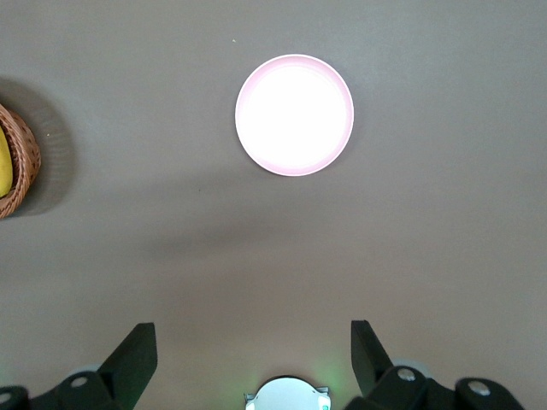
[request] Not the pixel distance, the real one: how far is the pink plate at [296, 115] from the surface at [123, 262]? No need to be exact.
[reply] 441 mm
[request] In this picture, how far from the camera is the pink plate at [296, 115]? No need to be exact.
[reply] 565 mm
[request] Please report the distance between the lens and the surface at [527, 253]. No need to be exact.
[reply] 624 mm
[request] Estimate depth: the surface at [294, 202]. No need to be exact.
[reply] 612 mm
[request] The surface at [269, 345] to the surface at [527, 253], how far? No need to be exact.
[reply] 539 mm
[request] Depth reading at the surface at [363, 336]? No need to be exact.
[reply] 129 mm
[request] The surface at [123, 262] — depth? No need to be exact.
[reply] 656 mm
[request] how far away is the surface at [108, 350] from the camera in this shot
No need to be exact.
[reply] 714 mm
